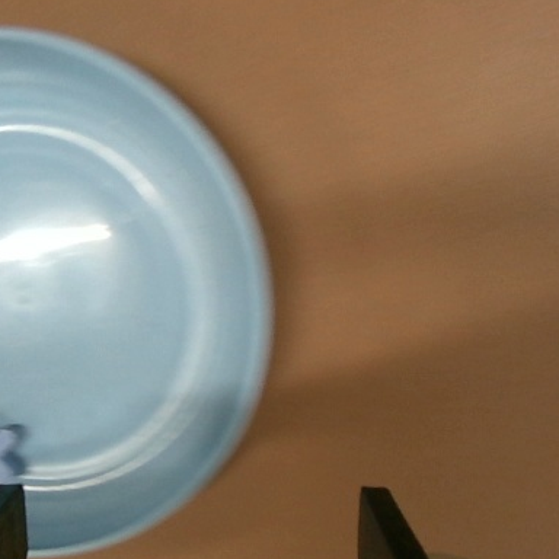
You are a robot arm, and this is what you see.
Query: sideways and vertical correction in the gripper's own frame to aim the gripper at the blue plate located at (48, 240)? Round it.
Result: Left 6 cm and up 8 cm.
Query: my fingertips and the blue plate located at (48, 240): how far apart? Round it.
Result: 13 cm.
